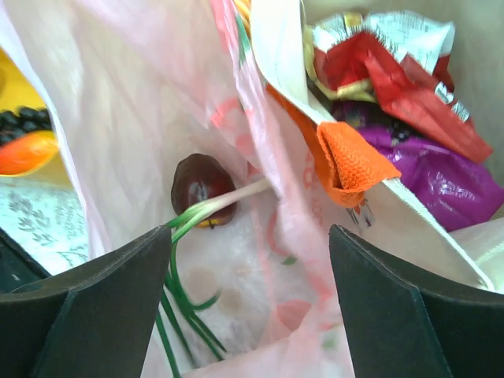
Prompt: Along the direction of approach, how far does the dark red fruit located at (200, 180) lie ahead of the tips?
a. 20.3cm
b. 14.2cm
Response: b. 14.2cm

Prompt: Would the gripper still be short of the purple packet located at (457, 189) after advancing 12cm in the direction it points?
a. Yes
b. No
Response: b. No

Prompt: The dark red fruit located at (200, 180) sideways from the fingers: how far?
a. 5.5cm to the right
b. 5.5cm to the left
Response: b. 5.5cm to the left

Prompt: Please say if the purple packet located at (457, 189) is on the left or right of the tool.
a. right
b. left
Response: a. right

